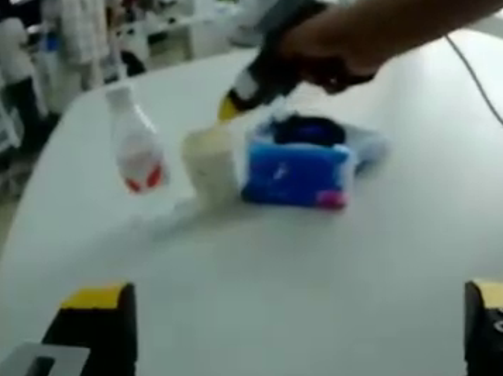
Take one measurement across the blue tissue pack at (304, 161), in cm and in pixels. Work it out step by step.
Physical size ≈ 15.9 cm
Edges: (247, 156), (363, 167)
Size in pixels = √((363 - 247)² + (167 - 156)²) = 117 px
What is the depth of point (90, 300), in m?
0.079
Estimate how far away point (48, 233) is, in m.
0.312
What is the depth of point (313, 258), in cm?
29.0
